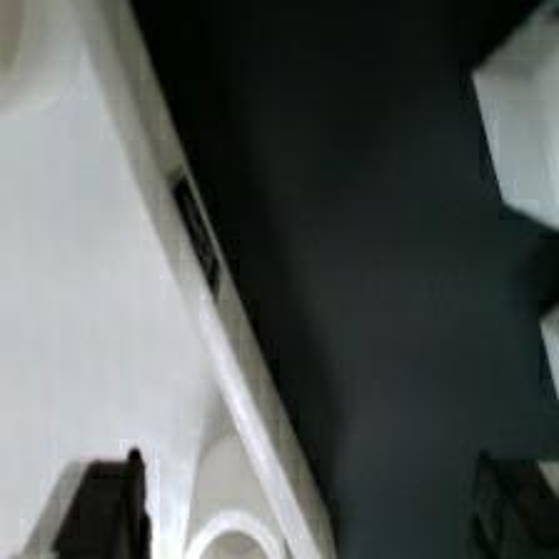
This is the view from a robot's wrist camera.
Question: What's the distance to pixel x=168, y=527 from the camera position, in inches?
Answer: 6 inches

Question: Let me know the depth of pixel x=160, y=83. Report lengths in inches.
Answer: 5 inches

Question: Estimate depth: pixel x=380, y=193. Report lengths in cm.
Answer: 13 centimeters

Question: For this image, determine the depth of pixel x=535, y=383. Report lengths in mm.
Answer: 151 millimeters

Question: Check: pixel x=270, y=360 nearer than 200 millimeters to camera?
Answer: yes

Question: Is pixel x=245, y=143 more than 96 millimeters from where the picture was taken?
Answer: yes

